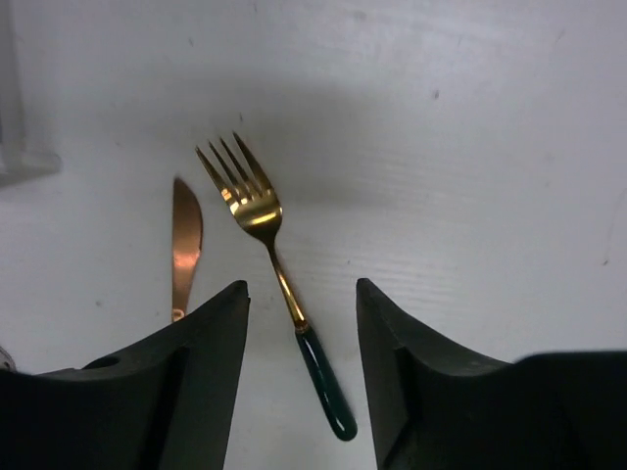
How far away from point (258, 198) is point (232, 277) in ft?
0.154

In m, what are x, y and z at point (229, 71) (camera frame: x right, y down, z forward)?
(-0.038, -0.073, 0.169)

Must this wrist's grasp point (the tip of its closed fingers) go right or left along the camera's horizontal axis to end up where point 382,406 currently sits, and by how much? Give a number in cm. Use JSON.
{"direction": "right", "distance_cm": 2.1}

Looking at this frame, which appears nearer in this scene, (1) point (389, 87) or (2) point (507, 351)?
(1) point (389, 87)

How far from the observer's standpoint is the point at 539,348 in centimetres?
21.7

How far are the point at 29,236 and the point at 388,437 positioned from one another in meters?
0.208

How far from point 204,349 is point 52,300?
0.175m

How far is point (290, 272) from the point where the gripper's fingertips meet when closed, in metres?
0.056

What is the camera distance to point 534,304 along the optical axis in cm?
20.7

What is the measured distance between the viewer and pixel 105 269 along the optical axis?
0.680 ft

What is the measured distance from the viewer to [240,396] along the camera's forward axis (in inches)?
9.34

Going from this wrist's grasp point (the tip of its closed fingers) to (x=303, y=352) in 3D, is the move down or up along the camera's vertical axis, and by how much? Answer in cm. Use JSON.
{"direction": "down", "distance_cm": 4.5}

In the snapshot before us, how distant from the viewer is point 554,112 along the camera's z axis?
17.1 centimetres

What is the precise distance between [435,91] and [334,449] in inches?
8.79

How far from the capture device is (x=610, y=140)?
17.5cm

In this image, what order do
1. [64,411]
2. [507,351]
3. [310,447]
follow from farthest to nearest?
[310,447] → [507,351] → [64,411]

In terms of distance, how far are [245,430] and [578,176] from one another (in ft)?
0.781

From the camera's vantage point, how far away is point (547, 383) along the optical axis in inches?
1.26

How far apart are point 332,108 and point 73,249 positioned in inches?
6.02

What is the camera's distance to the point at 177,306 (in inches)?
8.43

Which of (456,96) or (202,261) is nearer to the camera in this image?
(456,96)

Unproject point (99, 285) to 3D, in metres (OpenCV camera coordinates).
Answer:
(-0.119, 0.026, 0.211)

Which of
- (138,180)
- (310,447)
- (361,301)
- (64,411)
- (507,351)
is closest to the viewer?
(64,411)

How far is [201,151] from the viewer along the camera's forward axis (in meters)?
0.182

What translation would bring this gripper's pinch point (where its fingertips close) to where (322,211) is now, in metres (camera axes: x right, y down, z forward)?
(0.009, -0.032, 0.043)

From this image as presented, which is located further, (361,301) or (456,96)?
(456,96)

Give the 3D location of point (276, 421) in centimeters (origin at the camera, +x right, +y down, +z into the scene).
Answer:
(-2.5, 11.7, 24.4)
